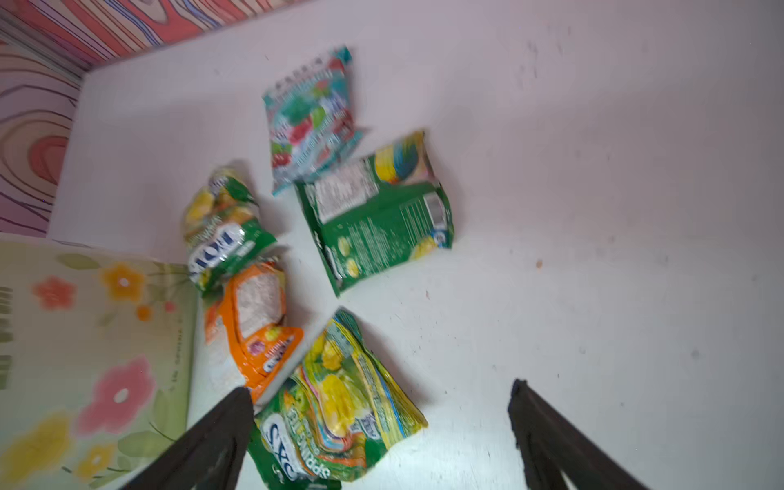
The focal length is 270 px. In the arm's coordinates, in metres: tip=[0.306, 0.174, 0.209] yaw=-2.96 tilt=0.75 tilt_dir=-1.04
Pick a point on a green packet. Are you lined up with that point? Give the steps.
Green packet: at (377, 210)
Where the gripper would land if it went straight down: (433, 342)
Gap right in the image ≈ -0.046 m
Gap up in the image ≈ 0.123 m
Image right, in the arm's axes = (cos(yaw), sin(yaw)) = (cos(-2.96), sin(-2.96)) = (-0.984, -0.181)
Image up, in the arm's axes = (-sin(yaw), cos(yaw)) = (0.181, -0.984)
Move = gap right * image right + gap up * image up = -0.046 * (-0.984, -0.181) + 0.123 * (0.181, -0.984) = (0.068, -0.113) m
New position = tip + move = (0.306, 0.174) + (0.068, -0.113) = (0.374, 0.061) m
Distance to move = sqrt(0.068^2 + (-0.113)^2) = 0.132 m
Lined up (within 0.02 m)? 0.132 >= 0.02, so no
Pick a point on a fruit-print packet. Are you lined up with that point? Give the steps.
Fruit-print packet: at (314, 138)
Where the gripper would land if it went straight down: (433, 342)
Gap right in the image ≈ -0.123 m
Gap up in the image ≈ 0.216 m
Image right, in the arm's axes = (cos(yaw), sin(yaw)) = (cos(-2.96), sin(-2.96)) = (-0.984, -0.181)
Image up, in the arm's axes = (-sin(yaw), cos(yaw)) = (0.181, -0.984)
Move = gap right * image right + gap up * image up = -0.123 * (-0.984, -0.181) + 0.216 * (0.181, -0.984) = (0.160, -0.190) m
New position = tip + move = (0.306, 0.174) + (0.160, -0.190) = (0.466, -0.016) m
Distance to move = sqrt(0.160^2 + (-0.190)^2) = 0.248 m
Lined up (within 0.02 m)? 0.248 >= 0.02, so no
